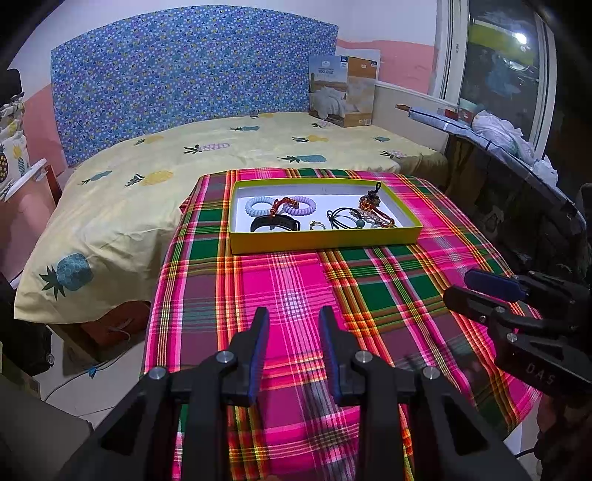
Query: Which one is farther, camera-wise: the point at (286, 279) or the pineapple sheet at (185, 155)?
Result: the pineapple sheet at (185, 155)
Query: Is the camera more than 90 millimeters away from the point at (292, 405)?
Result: yes
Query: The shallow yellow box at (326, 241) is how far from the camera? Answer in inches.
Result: 11.3 inches
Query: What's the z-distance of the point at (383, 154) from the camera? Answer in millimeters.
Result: 905 millimeters
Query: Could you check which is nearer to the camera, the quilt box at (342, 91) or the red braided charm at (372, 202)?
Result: the red braided charm
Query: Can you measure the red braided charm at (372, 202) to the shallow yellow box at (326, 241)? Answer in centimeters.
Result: 15.8 centimeters
